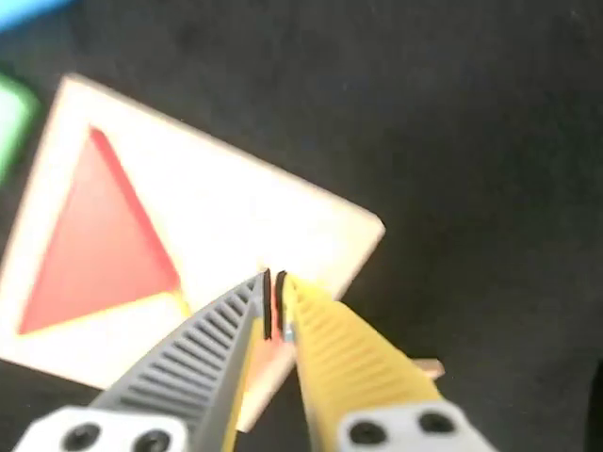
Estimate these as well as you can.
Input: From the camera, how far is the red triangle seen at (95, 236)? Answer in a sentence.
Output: Its depth is about 157 millimeters.
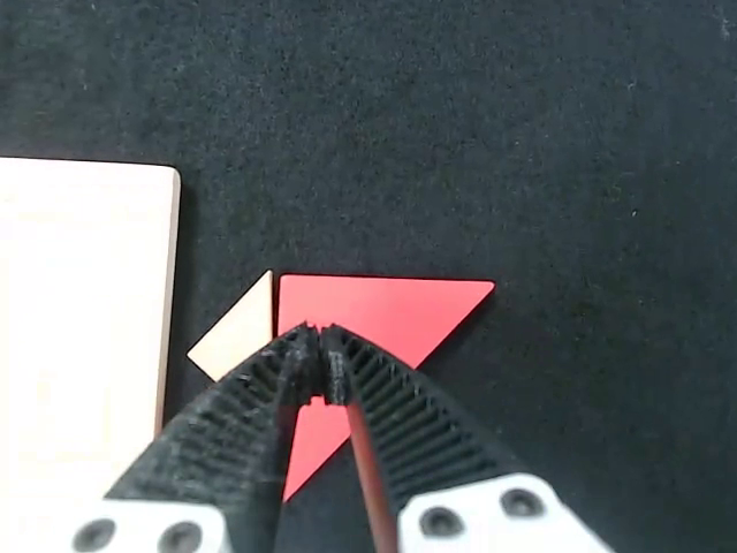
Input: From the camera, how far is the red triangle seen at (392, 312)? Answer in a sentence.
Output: Its depth is about 167 millimeters.
